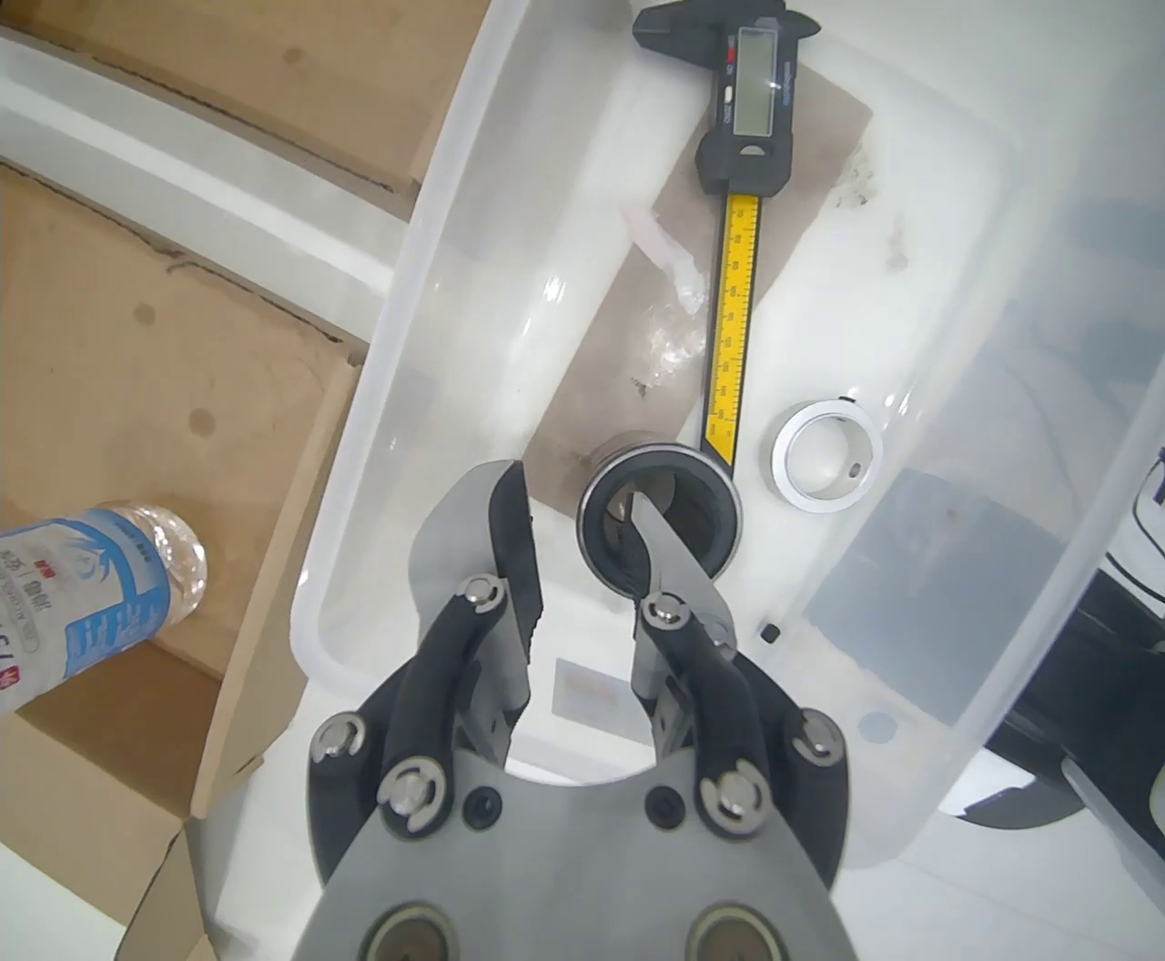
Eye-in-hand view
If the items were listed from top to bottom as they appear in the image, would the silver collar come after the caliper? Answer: Yes
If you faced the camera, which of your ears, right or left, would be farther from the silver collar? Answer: Right
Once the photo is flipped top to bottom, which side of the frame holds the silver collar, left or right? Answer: Right
